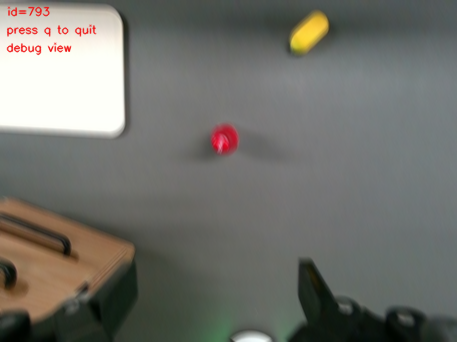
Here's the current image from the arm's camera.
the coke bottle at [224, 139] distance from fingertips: 30 centimeters
